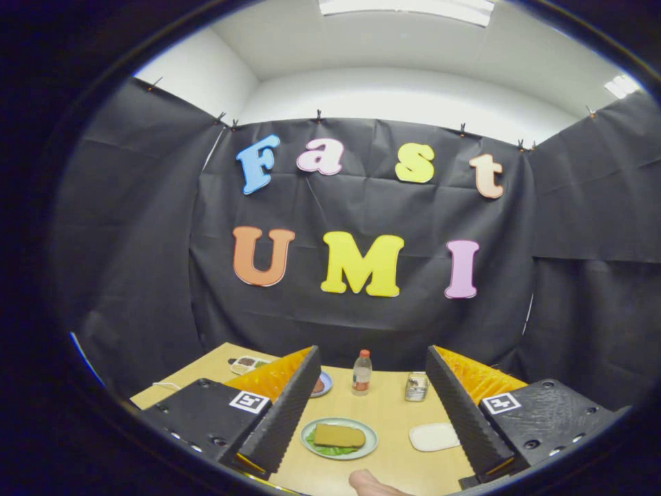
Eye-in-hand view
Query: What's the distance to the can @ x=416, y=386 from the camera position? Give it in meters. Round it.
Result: 0.57
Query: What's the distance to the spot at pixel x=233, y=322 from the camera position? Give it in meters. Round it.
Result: 1.00
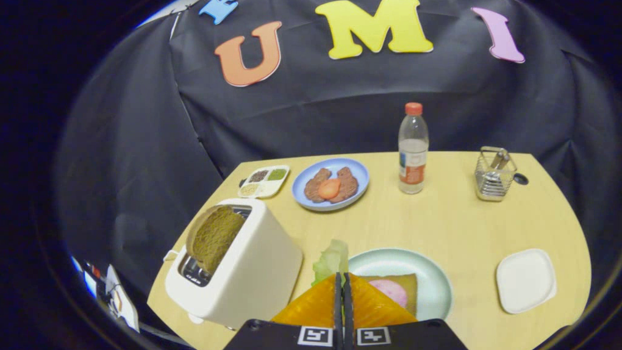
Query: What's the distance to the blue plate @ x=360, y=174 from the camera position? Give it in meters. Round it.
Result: 0.51
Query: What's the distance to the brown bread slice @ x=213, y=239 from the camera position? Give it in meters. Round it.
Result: 0.21
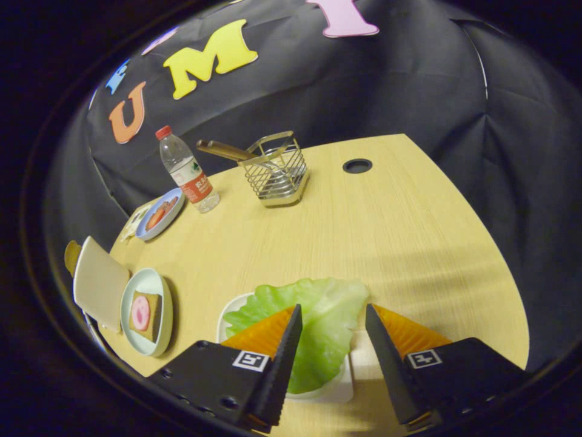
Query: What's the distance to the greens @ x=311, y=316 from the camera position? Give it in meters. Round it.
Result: 0.15
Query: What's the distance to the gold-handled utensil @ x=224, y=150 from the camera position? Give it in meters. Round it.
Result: 0.23
